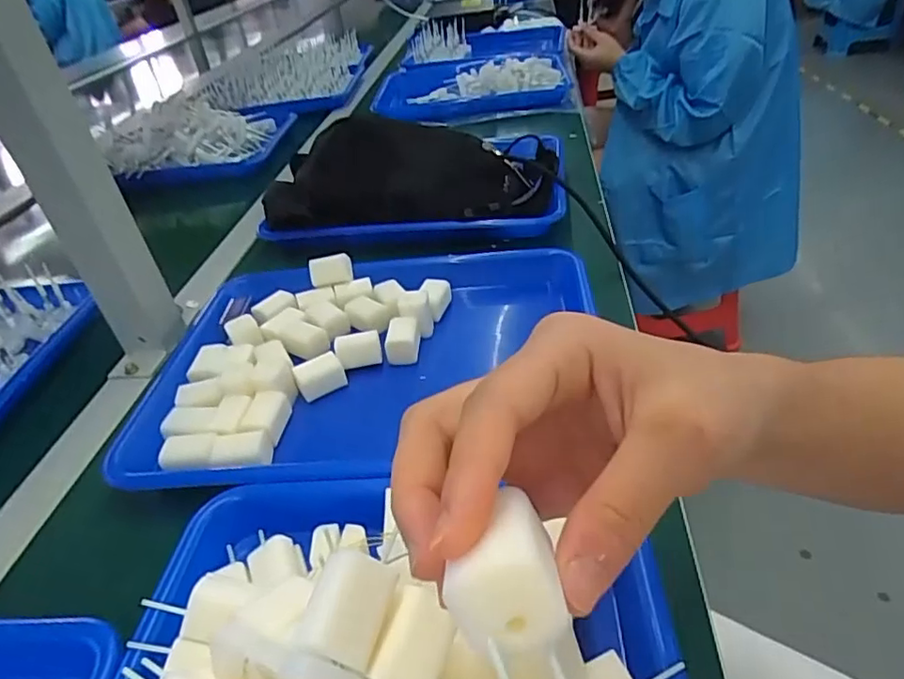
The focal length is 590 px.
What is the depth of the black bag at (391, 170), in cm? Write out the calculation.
Opposite edges: (268, 187), (557, 174)
Real span ≈ 31.0 cm
Span in the image = √((557 - 268)² + (187 - 174)²) = 289 px
Depth = focal length · real span / span in the image = 590 · 31.0 / 289 = 63.3 cm
